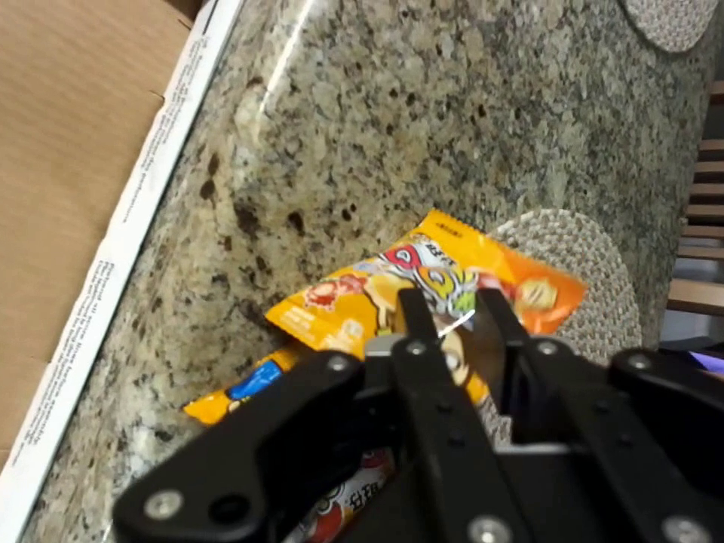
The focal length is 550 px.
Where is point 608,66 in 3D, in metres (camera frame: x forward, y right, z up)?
(0.432, 0.191, 0.159)

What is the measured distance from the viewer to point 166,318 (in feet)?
0.684

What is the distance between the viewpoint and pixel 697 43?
57.4cm

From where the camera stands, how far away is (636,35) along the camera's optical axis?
1.520 ft

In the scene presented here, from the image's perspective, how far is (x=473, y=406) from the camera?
99 mm

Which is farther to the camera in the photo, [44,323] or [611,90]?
[611,90]

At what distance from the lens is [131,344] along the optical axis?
220 millimetres

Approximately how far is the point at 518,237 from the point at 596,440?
274mm

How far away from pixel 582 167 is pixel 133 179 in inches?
12.25

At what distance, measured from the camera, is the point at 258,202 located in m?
0.223

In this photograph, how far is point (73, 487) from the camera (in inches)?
9.04

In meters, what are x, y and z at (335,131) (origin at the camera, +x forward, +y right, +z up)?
(0.248, -0.012, 0.063)

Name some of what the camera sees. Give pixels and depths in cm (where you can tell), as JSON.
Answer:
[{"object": "crinkly packet", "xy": [391, 280]}, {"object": "speckled granite counter", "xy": [398, 151], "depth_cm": 27.7}]

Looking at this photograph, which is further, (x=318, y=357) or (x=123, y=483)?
(x=123, y=483)

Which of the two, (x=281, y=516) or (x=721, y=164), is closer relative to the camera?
(x=281, y=516)

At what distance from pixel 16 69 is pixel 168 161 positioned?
3.09 inches

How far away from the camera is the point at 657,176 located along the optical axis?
52.0 cm

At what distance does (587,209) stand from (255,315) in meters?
0.301
